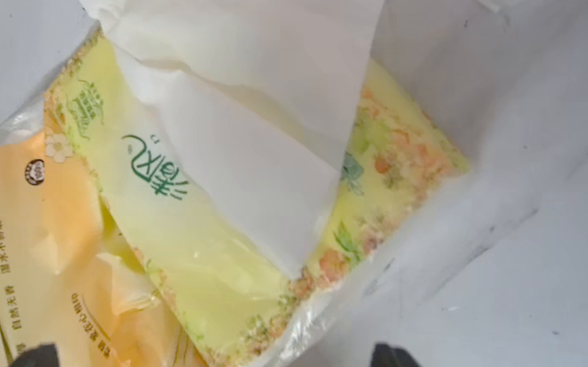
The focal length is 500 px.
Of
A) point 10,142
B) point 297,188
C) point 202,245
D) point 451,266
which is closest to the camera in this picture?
point 297,188

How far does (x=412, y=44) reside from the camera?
168 mm

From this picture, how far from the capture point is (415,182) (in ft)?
0.436

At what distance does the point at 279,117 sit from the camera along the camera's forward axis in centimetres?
13.3

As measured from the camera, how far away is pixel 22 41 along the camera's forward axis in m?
0.249

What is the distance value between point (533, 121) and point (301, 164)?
74mm

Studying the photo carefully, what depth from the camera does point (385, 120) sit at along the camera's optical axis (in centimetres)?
13.8

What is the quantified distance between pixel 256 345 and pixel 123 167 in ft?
0.212

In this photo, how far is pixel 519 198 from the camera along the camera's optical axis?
0.162 meters

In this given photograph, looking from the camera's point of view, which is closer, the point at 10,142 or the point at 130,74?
the point at 130,74

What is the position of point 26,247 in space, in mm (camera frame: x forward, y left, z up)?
(193, 107, -24)

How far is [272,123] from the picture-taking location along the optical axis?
0.129 m

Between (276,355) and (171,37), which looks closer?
(171,37)

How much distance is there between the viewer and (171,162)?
149mm

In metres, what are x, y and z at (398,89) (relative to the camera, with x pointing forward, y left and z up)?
(0.147, -0.029, 0.026)

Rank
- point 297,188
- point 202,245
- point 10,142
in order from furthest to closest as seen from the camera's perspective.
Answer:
point 10,142 → point 202,245 → point 297,188

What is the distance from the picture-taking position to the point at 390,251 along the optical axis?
180mm

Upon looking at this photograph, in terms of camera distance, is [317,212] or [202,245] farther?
[202,245]

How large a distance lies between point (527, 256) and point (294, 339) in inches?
2.82

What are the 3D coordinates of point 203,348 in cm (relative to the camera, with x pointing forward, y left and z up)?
(15.7, 2.8, -4.4)

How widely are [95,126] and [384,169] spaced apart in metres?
0.095

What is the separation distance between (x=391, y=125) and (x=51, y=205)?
13.5cm

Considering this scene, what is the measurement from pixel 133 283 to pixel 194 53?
0.088 m
